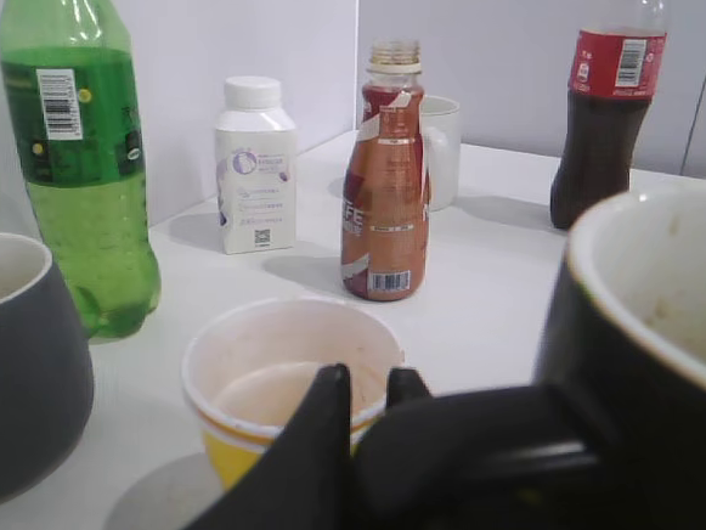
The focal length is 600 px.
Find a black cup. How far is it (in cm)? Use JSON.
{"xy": [28, 364], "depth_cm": 22.9}
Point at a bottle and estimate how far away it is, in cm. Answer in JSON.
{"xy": [63, 38], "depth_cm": 28.0}
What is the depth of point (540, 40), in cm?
68.9
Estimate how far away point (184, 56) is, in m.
0.485
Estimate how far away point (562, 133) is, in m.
0.716
